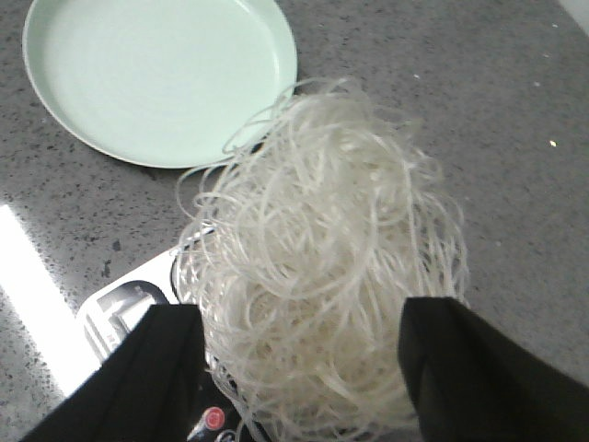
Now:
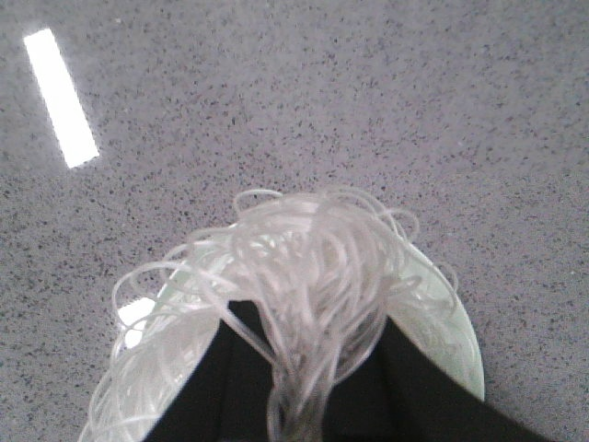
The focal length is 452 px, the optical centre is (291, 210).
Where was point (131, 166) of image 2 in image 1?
out of view
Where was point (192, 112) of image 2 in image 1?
out of view
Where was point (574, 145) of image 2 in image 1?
out of view
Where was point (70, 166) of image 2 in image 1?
out of view
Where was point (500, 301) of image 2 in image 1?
[309, 29]
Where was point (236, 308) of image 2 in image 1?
on the gripper
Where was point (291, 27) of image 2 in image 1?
out of view
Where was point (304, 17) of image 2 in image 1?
out of view
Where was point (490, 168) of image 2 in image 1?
out of view
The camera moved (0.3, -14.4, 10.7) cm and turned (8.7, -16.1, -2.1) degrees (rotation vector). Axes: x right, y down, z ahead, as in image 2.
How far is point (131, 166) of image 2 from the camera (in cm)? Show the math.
Same point in image 1: out of view, so can't triangulate
Depth by eye ~ 31.9 cm
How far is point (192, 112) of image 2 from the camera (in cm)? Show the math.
Same point in image 1: out of view, so can't triangulate
Depth by eye ~ 33.8 cm
